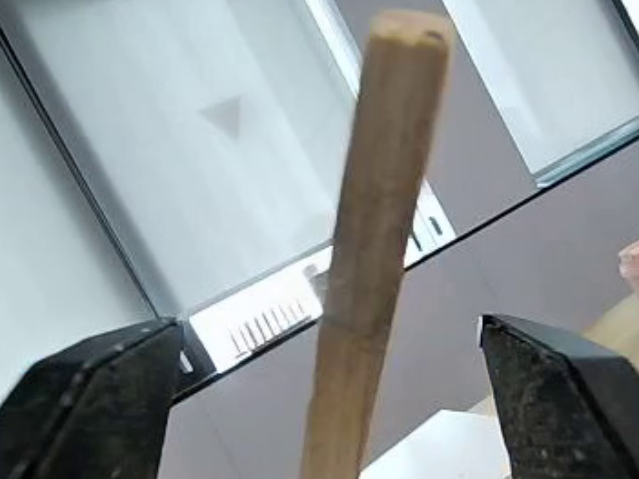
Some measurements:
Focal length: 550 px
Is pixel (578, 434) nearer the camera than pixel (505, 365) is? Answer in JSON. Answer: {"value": true}
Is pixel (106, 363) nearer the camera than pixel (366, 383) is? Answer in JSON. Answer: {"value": true}
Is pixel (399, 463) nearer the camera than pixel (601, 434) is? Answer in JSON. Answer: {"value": false}
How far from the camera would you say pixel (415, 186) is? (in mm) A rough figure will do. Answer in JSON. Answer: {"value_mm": 89}
